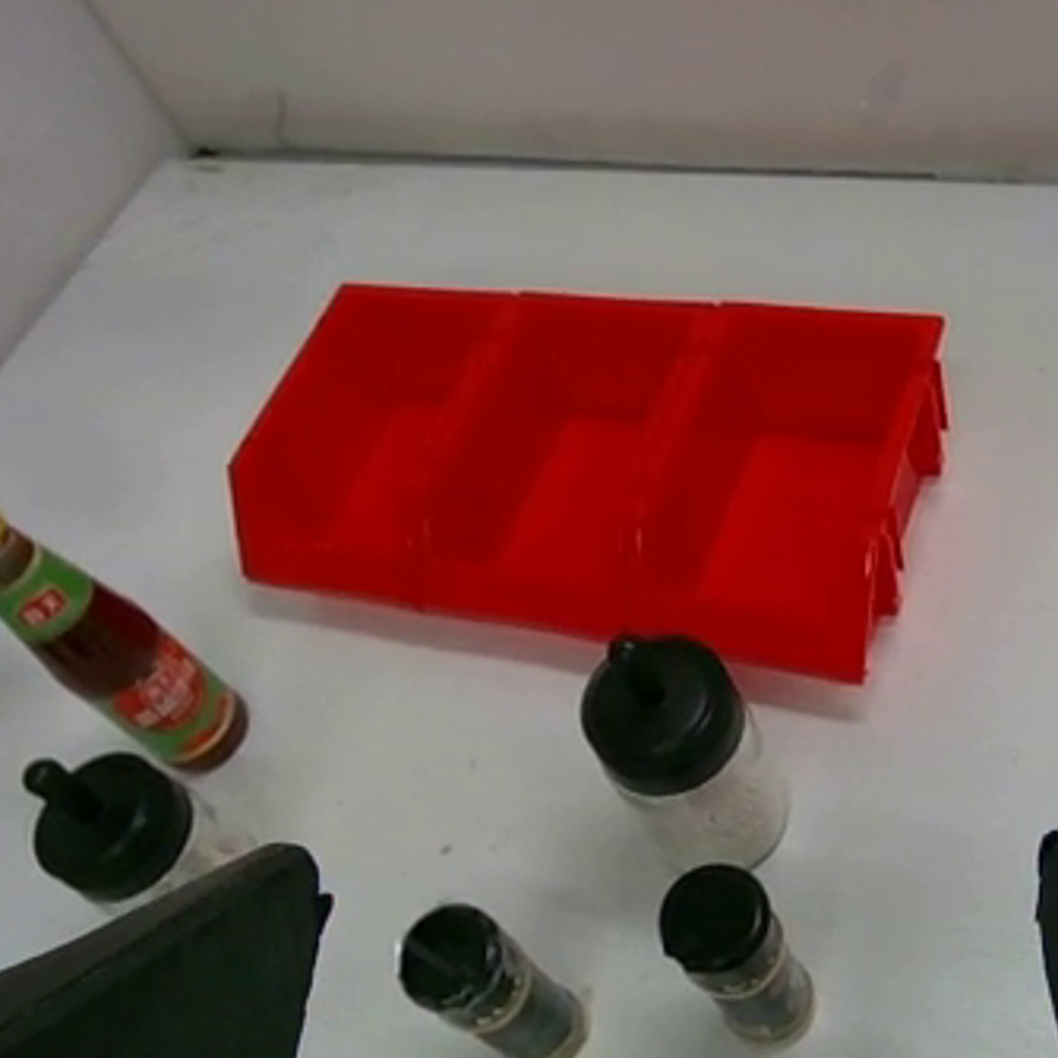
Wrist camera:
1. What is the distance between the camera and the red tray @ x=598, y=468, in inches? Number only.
27.7
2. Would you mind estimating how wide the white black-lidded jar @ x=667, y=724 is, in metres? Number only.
0.059
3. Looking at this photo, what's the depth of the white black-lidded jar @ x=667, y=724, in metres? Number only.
0.477
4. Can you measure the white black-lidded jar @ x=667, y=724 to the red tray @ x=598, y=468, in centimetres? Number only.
27.0
